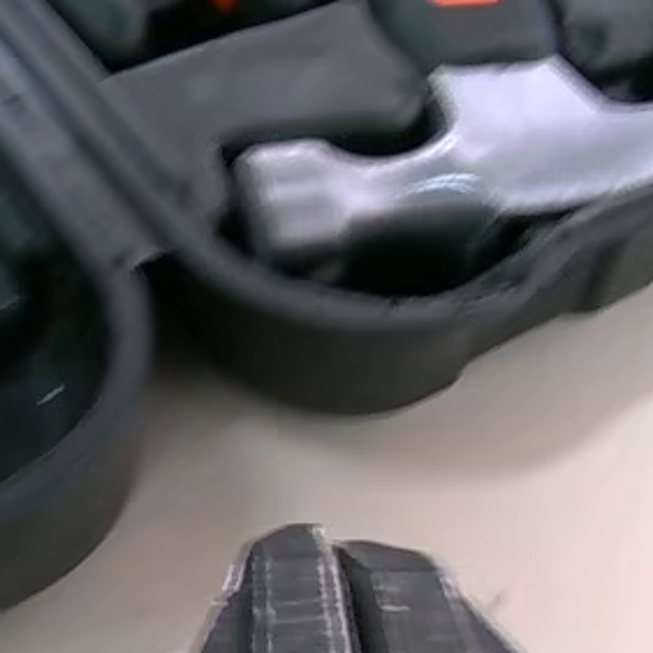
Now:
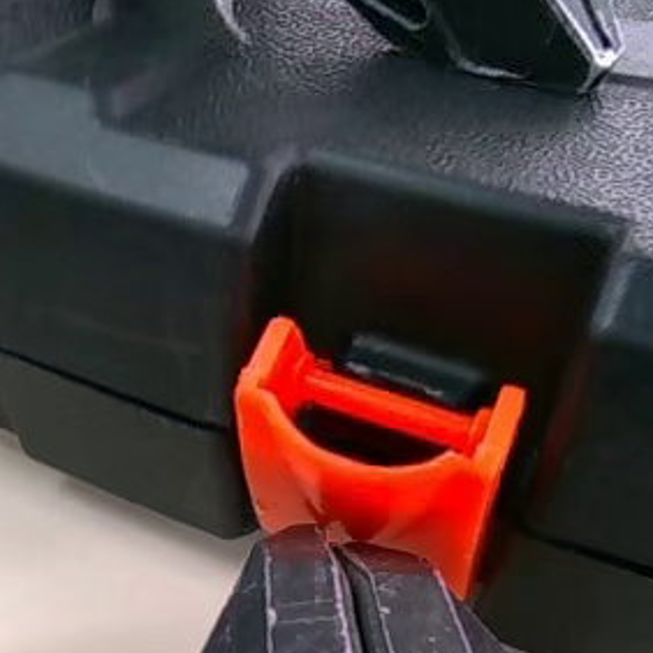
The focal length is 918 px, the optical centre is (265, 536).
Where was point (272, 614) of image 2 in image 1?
on the gripper
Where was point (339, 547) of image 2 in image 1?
on the gripper
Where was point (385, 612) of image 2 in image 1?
on the gripper
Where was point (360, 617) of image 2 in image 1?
on the gripper
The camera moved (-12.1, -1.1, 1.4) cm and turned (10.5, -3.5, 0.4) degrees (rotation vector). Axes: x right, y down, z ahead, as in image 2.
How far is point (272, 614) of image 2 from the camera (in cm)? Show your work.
Match in image 1: it moves with the camera, so can't triangulate
Depth by eye ≈ 7.4 cm
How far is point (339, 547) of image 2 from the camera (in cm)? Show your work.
Match in image 1: it moves with the camera, so can't triangulate
Depth by eye ≈ 9.1 cm
